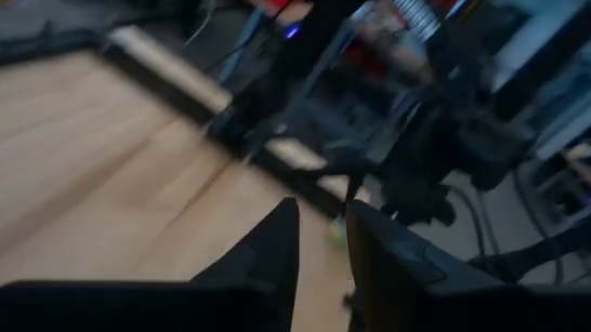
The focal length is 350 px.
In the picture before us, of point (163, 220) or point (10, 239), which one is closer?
point (10, 239)

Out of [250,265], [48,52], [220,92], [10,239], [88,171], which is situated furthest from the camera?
[220,92]

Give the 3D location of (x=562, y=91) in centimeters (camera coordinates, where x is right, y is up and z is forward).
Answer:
(365.8, 102.4, 471.8)

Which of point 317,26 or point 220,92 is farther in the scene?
point 220,92

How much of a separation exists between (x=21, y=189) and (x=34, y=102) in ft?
0.611

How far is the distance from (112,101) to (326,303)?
545 mm

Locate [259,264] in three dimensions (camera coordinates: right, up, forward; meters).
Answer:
(-0.007, -0.018, 0.065)

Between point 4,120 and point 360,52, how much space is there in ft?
7.819

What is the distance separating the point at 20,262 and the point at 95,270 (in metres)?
0.078

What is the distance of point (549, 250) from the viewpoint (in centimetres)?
63.3

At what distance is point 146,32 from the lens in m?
2.756

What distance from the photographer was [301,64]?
2.094 ft

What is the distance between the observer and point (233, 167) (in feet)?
2.374

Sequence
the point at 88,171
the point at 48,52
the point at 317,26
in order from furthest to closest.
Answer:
1. the point at 48,52
2. the point at 317,26
3. the point at 88,171

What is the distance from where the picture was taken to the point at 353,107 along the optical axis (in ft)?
8.799

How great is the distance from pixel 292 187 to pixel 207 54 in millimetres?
2603

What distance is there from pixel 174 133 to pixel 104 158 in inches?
6.36

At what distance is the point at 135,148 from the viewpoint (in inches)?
24.14

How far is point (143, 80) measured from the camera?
2.478ft

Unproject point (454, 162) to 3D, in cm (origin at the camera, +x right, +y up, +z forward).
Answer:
(18.8, 0.4, 41.3)

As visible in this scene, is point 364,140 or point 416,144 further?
point 364,140

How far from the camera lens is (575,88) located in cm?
462.5

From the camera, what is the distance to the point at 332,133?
2783 millimetres
